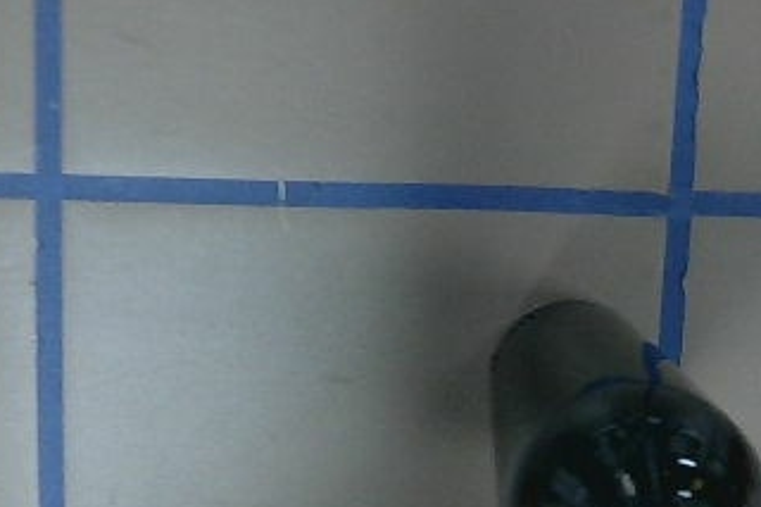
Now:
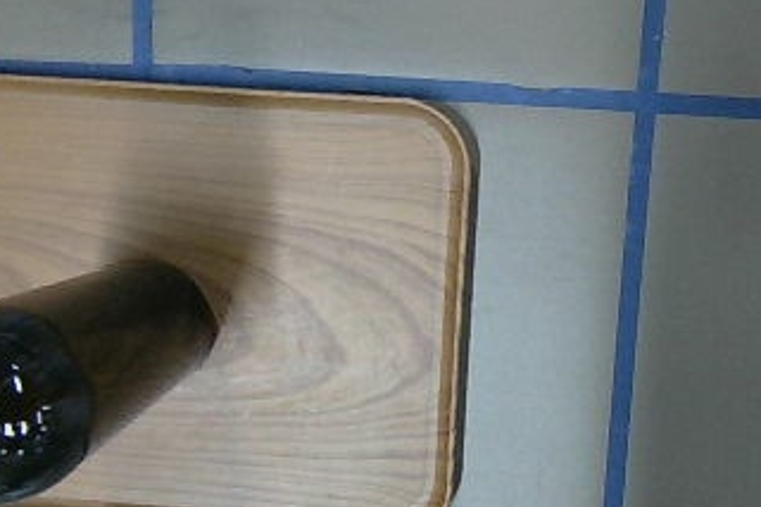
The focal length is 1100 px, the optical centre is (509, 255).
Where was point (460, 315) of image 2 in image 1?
out of view
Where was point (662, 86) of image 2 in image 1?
[66, 166]
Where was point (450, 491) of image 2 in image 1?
out of view
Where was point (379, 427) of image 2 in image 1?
out of view
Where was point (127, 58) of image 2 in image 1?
out of view
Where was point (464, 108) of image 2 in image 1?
out of view
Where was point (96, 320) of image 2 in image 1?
out of view
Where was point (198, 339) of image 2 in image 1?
out of view
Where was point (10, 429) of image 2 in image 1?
out of view
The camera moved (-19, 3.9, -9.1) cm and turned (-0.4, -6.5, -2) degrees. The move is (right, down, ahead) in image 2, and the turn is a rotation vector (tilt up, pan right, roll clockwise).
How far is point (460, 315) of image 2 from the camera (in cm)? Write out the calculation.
Same point in image 1: out of view, so can't triangulate
Depth ≈ 54.2 cm
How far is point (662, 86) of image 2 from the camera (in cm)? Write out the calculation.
Same point in image 1: (66, 166)
Lens distortion: small
Corrected for the turn = (66, 166) rotated by (0.4, 6.5, 2) degrees = (208, 149)
Shift in x = 208 - 662 = -454 px
Pixels from centre = 208 - 509 = -301 px
Depth = (focal length × move right - pixels from centre × move ahead) / shift = (1100 × (-19) - (-301) × (-9.1)) / (-454) = (-20900 - 2739.1) / (-454) = -23639.1 / (-454) = 52.1 cm
